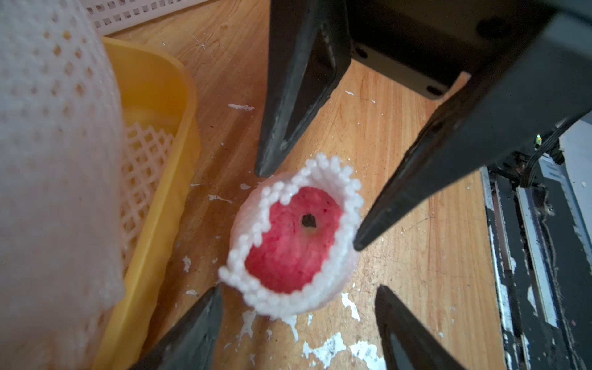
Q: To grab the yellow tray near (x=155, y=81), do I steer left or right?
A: Left.
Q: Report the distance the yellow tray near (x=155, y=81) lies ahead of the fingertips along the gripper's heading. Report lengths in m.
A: 0.126 m.
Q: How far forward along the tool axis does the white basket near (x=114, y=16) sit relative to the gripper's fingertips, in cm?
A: 21.7 cm.
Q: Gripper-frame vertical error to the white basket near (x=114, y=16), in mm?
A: 135 mm up.
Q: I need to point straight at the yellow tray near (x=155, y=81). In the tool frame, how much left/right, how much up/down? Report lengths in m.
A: 0.121 m to the left, 0.078 m up.
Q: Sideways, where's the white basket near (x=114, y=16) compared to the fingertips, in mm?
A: 204 mm to the left.
